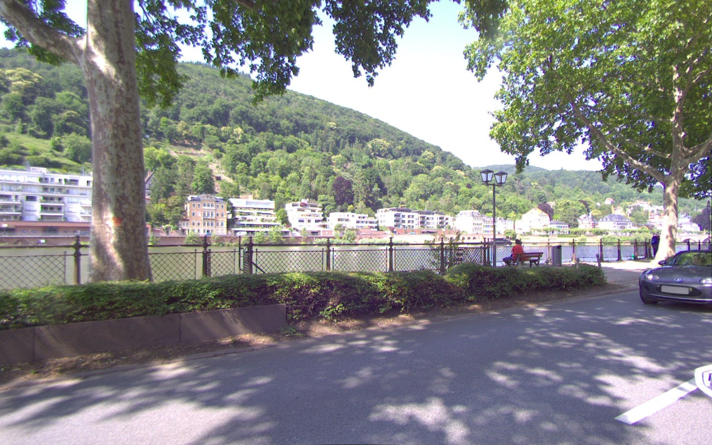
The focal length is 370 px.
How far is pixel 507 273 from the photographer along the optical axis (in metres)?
8.48

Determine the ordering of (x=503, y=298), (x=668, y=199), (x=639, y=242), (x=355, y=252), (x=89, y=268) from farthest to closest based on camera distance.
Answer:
(x=639, y=242)
(x=668, y=199)
(x=355, y=252)
(x=503, y=298)
(x=89, y=268)

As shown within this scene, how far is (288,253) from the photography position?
10083 millimetres

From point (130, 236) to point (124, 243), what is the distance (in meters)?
0.15

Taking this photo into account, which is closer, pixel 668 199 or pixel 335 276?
pixel 335 276

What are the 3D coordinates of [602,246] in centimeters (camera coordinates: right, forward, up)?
(1457, 2184, -124)

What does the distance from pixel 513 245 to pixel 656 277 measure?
7.09m

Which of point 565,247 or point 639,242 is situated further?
point 639,242

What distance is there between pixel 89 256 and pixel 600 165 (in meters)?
35.1

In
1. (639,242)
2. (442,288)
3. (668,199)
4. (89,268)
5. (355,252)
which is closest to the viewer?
(89,268)

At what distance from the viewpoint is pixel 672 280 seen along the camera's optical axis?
795 centimetres

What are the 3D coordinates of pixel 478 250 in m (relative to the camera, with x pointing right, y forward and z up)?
(4.72, 14.42, -0.95)

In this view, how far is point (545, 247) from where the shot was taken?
19714 mm

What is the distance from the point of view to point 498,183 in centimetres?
1410

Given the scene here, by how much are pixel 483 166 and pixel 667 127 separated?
12.2 metres

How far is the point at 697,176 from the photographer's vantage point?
115ft

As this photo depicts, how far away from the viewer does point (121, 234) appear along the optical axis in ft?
19.4

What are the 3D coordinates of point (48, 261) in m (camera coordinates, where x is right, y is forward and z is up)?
(-6.38, 7.51, -0.72)

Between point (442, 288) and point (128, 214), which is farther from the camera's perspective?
point (442, 288)

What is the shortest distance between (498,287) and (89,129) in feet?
27.9

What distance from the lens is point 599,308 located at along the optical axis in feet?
24.6

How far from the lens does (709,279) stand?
7.45 meters

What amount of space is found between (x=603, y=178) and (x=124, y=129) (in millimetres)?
35469
